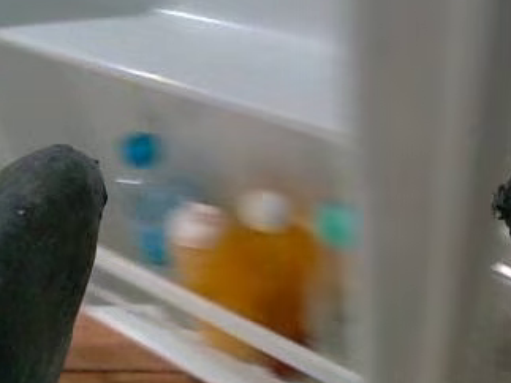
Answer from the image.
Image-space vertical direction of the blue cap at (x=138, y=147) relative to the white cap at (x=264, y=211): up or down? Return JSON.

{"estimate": "up"}

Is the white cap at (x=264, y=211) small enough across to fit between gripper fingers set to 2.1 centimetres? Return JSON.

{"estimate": false}

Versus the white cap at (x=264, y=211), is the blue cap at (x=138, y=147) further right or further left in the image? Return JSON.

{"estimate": "left"}

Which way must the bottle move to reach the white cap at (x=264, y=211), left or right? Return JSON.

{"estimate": "right"}

